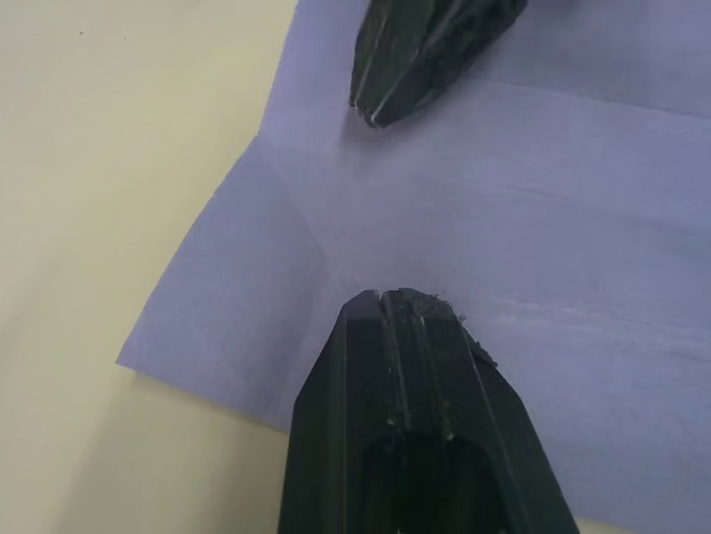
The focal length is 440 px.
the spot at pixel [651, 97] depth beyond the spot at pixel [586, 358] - 2.3 centimeters
